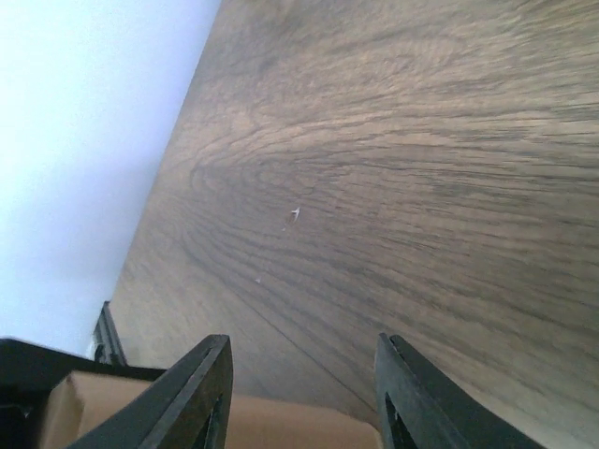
the surface at <491, 309> camera depth (cm): 14.9
the surface at <431, 382> camera depth (cm): 6.7
the surface at <259, 431> camera depth (cm): 14.0
